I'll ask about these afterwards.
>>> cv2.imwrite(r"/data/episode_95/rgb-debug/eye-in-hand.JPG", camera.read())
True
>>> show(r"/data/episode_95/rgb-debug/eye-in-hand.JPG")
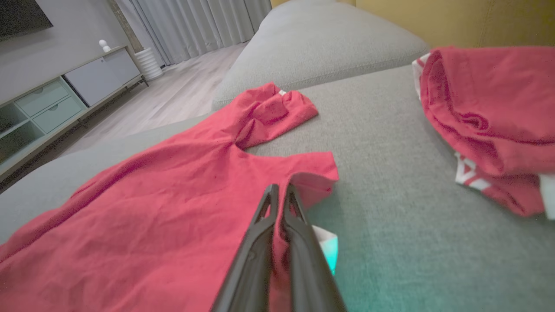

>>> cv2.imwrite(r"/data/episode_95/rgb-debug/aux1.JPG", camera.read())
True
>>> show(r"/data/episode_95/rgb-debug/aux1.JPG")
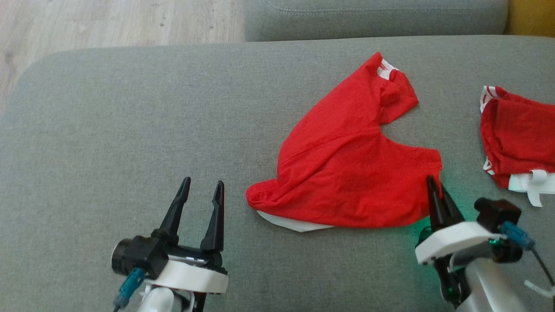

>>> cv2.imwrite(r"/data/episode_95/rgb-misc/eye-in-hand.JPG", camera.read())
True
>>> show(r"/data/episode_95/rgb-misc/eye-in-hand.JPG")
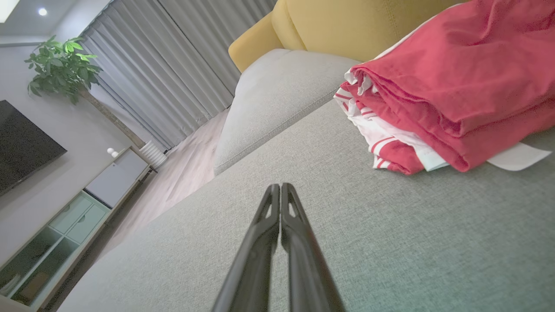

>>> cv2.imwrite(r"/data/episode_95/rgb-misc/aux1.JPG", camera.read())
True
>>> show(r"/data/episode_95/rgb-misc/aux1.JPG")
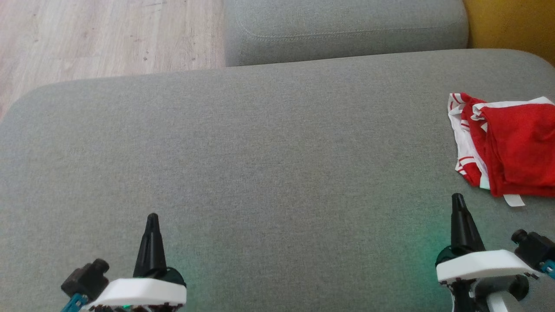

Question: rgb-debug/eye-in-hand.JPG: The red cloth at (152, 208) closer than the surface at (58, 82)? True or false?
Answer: True

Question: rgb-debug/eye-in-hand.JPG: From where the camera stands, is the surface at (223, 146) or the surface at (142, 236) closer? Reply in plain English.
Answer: The surface at (142, 236) is nearer.

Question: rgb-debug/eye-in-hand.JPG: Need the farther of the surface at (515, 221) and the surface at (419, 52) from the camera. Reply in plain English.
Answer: My answer is the surface at (419, 52).

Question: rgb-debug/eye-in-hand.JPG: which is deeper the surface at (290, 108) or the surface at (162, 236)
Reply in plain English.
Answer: Probably the surface at (290, 108).

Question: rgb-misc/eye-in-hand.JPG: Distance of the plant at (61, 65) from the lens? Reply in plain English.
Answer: Estimated at 237.2cm.

